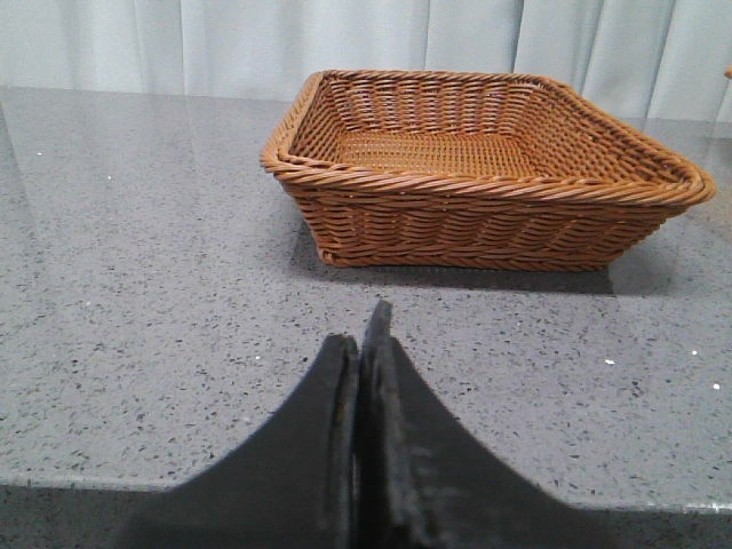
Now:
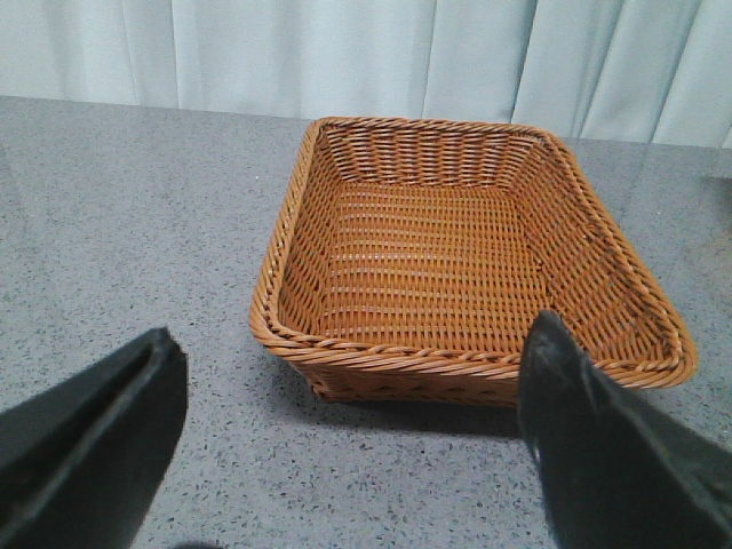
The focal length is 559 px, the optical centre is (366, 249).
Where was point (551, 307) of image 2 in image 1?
hidden
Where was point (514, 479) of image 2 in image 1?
[536, 317]
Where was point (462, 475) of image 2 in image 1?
[482, 314]
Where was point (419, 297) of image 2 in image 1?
hidden
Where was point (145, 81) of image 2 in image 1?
[153, 70]
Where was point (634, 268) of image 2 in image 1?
[643, 142]
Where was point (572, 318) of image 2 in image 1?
hidden
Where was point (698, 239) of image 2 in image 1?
hidden
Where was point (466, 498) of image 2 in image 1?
[487, 328]
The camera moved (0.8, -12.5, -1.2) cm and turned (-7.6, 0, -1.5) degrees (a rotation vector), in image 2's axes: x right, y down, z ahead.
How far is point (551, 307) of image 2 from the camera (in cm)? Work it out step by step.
In image 1: hidden, so can't triangulate
Depth by eye: about 41.8 cm
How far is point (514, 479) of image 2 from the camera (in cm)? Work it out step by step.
In image 1: (536, 317)
Lens distortion: small
With the camera's turn undone = (536, 317) rotated by (7.6, 0, 1.5) degrees = (534, 247)
Disparity in y = 247 - 479 = -232 px
Pixels from centre = 247 - 249 = -2 px
Depth = (focal length * move down - pixels from centre * move ahead) / disparity = (559 * (-12.5) - (-2) * (-1.2)) / (-232) = (-6987.5 - 2.4) / (-232) = -6989.9 / (-232) = 30.1 cm
